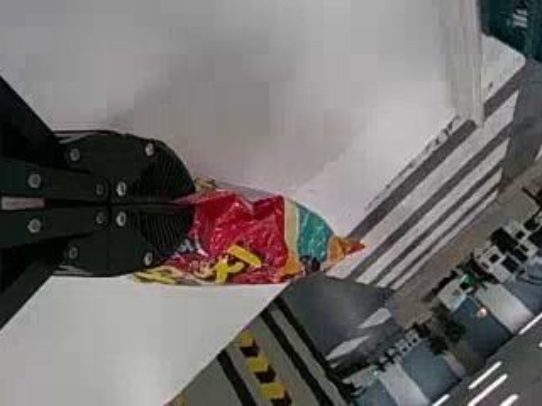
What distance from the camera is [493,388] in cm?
834.2

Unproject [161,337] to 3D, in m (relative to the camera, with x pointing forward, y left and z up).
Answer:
(0.524, 0.149, -0.186)

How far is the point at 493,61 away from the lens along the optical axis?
2.215 meters

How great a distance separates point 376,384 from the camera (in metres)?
13.446

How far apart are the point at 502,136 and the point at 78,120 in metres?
4.047

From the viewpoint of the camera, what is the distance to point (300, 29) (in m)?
0.294

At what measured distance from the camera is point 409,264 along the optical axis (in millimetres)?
5164

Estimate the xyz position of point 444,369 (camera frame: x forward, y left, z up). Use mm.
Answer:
(12564, -6220, -5994)

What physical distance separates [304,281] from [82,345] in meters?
2.717

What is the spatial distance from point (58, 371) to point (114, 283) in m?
0.147

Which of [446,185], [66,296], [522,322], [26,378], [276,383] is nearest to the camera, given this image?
[66,296]

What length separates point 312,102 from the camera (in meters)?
0.362

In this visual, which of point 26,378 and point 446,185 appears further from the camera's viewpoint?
point 446,185

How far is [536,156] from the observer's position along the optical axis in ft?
17.041

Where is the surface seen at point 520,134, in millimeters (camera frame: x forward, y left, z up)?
(3785, -2765, 762)

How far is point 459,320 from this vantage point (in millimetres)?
12392

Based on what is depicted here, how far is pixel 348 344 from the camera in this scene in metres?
7.014

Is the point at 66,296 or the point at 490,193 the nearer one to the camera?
the point at 66,296

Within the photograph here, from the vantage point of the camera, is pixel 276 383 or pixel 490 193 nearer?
pixel 276 383

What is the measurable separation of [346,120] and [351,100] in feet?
0.089

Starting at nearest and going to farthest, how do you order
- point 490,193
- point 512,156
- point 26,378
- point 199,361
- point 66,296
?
point 66,296, point 26,378, point 199,361, point 512,156, point 490,193

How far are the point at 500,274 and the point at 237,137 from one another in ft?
32.785

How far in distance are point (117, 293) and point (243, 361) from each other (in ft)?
7.403
